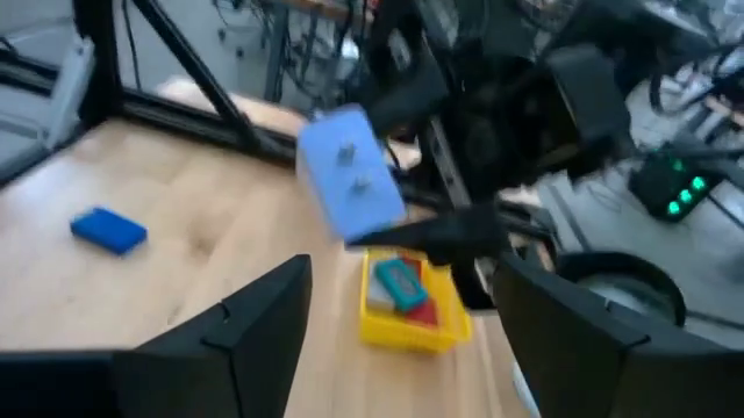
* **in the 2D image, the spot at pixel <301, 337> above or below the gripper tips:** Below.
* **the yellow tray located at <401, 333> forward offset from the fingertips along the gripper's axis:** 0.205 m.
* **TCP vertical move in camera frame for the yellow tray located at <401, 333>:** Down.
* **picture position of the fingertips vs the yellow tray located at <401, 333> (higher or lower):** Higher.
